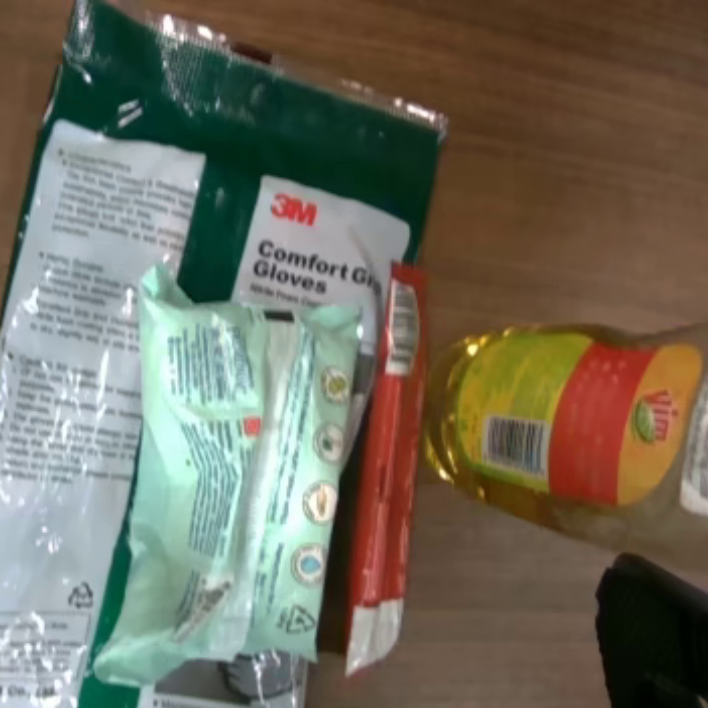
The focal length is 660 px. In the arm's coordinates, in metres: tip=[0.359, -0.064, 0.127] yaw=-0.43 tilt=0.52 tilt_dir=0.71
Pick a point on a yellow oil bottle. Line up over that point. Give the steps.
Yellow oil bottle: pixel (692, 444)
Going straight down, the gripper lands at: (174, 478)
Error right in the image: about 0.108 m
Error up in the image: about 0.017 m
Image right, in the arm's axes = (cos(yaw), sin(yaw)) = (cos(-0.43), sin(-0.43)) = (0.909, -0.417)
Image up, in the arm's axes = (-sin(yaw), cos(yaw)) = (0.417, 0.909)
Move = error right * image right + error up * image up = 0.108 * (0.909, -0.417) + 0.017 * (0.417, 0.909) = (0.105, -0.030) m
Goal = tip + move = (0.359, -0.064) + (0.105, -0.030) = (0.464, -0.094) m
Distance to move = sqrt(0.105^2 + (-0.030)^2) = 0.109 m
Lined up before the move (within 0.02 m)? 0.109 >= 0.02, so no
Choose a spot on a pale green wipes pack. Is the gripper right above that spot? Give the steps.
Pale green wipes pack: pixel (249, 366)
Going straight down, the gripper lands at: (174, 478)
Error right in the image: about 0.020 m
Error up in the image: about 0.035 m
Image right, in the arm's axes = (cos(yaw), sin(yaw)) = (cos(-0.43), sin(-0.43)) = (0.909, -0.417)
Image up, in the arm's axes = (-sin(yaw), cos(yaw)) = (0.417, 0.909)
Move = error right * image right + error up * image up = 0.020 * (0.909, -0.417) + 0.035 * (0.417, 0.909) = (0.033, 0.023) m
Goal = tip + move = (0.359, -0.064) + (0.033, 0.023) = (0.392, -0.041) m
Distance to move = sqrt(0.033^2 + 0.023^2) = 0.040 m
Lined up (within 0.02 m)? 0.040 >= 0.02, so no
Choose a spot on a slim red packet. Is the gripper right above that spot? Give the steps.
Slim red packet: pixel (384, 513)
Going straight down, the gripper lands at: (174, 478)
Error right in the image: about 0.075 m
Error up in the image: about -0.016 m
Image right, in the arm's axes = (cos(yaw), sin(yaw)) = (cos(-0.43), sin(-0.43)) = (0.909, -0.417)
Image up, in the arm's axes = (-sin(yaw), cos(yaw)) = (0.417, 0.909)
Move = error right * image right + error up * image up = 0.075 * (0.909, -0.417) + (-0.016) * (0.417, 0.909) = (0.062, -0.046) m
Goal = tip + move = (0.359, -0.064) + (0.062, -0.046) = (0.421, -0.110) m
Distance to move = sqrt(0.062^2 + (-0.046)^2) = 0.077 m
Lined up (within 0.02 m)? 0.077 >= 0.02, so no
